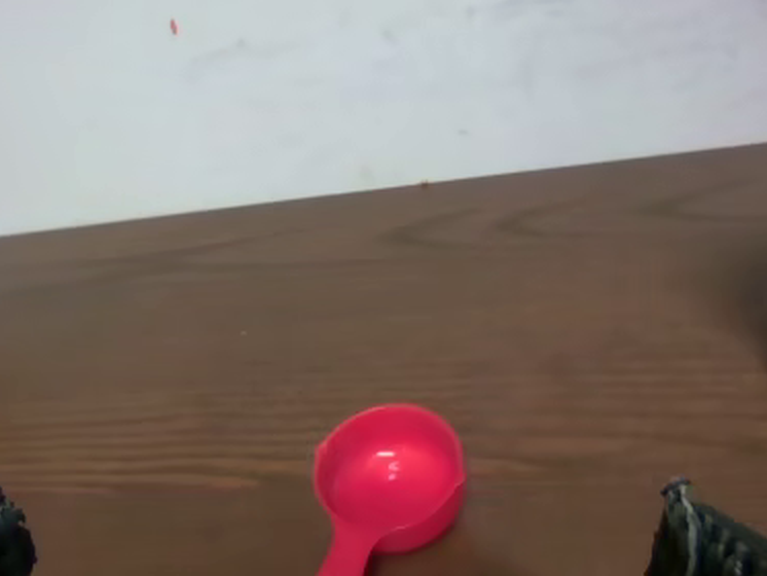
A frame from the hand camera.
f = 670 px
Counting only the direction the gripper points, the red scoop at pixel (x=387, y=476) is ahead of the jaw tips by 0.169 meters.
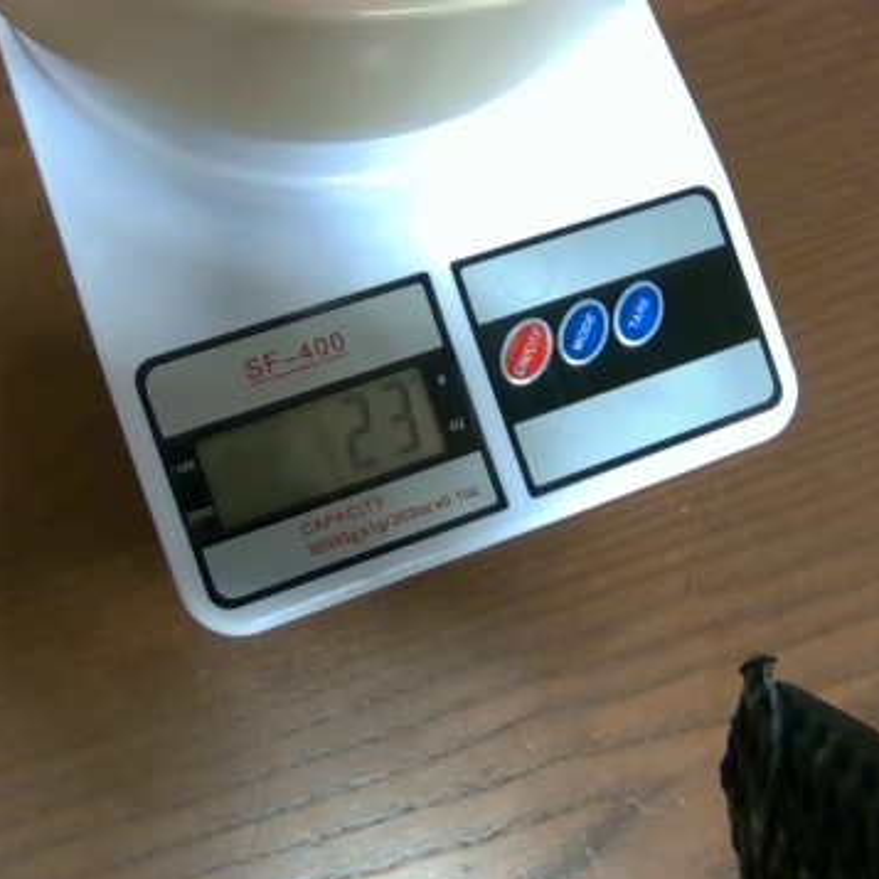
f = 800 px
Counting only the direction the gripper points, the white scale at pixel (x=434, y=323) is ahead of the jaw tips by 0.098 meters.
